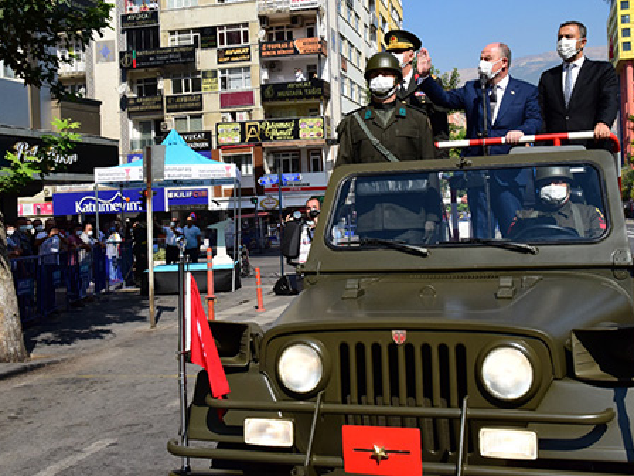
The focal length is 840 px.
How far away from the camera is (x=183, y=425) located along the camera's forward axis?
364cm

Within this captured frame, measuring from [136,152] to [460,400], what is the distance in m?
58.2

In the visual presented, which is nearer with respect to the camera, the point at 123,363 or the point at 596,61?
the point at 596,61

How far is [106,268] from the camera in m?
20.9

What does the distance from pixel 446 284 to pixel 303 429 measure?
3.65 feet

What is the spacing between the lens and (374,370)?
11.2 ft

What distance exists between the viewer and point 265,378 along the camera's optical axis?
3.62 metres

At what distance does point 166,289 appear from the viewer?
19.7m

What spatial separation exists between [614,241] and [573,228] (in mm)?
225

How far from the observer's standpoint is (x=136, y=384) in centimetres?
886

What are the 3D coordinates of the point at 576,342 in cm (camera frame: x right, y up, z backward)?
(101, -40, -324)

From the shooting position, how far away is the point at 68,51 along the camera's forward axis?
1135 cm

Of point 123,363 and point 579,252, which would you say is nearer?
point 579,252

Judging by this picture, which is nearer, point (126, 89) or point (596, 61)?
point (596, 61)

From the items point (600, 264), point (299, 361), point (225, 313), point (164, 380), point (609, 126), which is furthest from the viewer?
point (225, 313)

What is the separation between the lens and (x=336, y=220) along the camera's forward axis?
4867 mm

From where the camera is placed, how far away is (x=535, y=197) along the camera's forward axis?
4.51 m

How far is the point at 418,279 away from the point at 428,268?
8 cm

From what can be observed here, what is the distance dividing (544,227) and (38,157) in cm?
750

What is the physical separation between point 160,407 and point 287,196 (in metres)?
49.2

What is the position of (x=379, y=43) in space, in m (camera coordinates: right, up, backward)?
(5.89, 18.19, -78.64)

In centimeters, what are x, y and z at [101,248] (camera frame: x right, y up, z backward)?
(-515, -25, -2037)

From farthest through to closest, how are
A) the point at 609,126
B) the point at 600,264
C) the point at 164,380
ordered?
the point at 164,380, the point at 609,126, the point at 600,264
